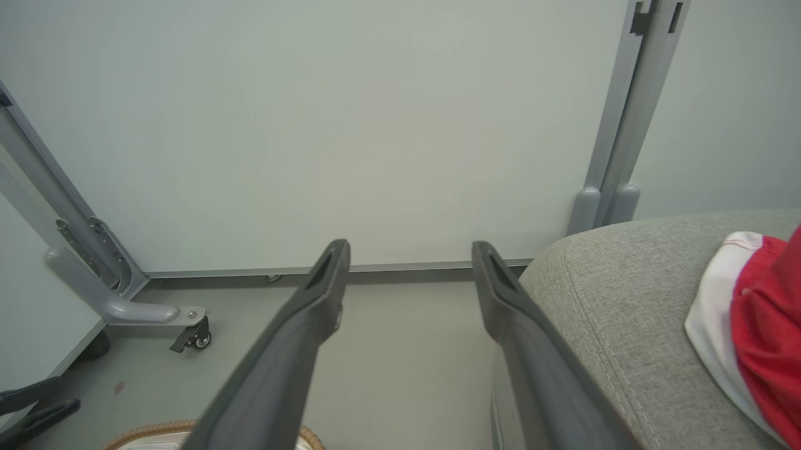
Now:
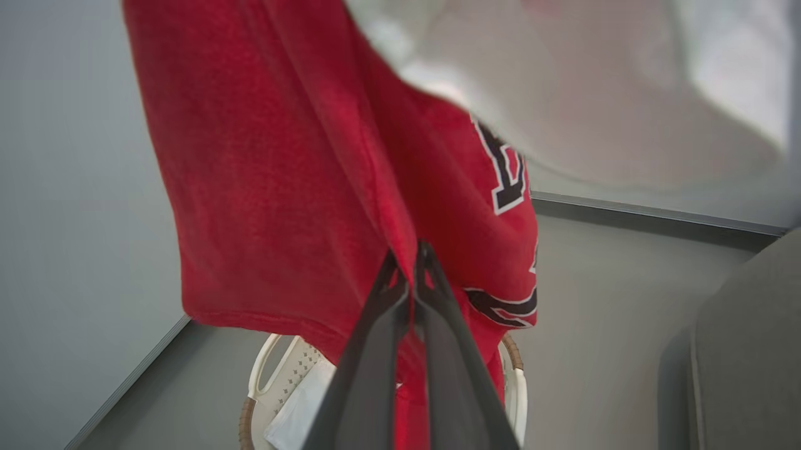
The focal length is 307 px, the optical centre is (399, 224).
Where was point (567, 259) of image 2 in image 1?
[407, 319]
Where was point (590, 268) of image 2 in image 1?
[427, 323]
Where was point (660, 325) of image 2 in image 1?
[487, 364]
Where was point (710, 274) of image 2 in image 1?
hidden
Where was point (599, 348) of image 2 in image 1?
[440, 405]
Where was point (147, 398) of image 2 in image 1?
out of view
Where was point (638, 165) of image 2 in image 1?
[437, 226]
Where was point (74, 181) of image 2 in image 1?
out of view
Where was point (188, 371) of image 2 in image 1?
out of view
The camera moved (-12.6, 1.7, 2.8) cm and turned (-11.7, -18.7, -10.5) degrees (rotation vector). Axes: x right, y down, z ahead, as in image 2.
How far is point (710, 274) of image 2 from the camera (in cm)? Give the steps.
In image 1: hidden, so can't triangulate
Depth by eye ≈ 50.3 cm
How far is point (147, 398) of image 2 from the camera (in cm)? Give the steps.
In image 1: out of view, so can't triangulate
Depth by eye ≈ 52.5 cm
